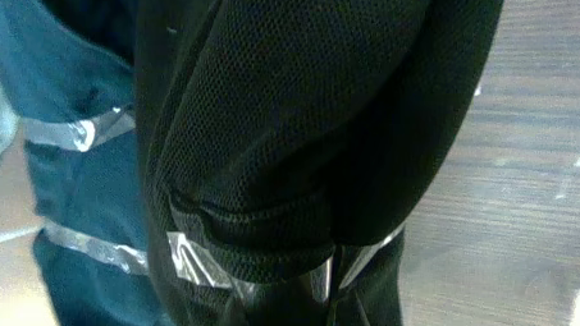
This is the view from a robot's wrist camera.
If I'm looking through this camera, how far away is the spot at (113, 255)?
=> approx. 7.3 inches
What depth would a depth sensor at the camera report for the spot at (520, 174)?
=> approx. 6.6 inches
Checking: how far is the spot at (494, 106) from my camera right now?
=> approx. 6.5 inches
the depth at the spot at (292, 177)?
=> approx. 3.2 inches
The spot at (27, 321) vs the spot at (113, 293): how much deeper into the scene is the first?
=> approx. 7.4 inches
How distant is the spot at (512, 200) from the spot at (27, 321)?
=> approx. 16.5 inches
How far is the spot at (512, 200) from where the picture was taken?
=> approx. 6.7 inches
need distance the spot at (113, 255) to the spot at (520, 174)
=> approx. 6.9 inches
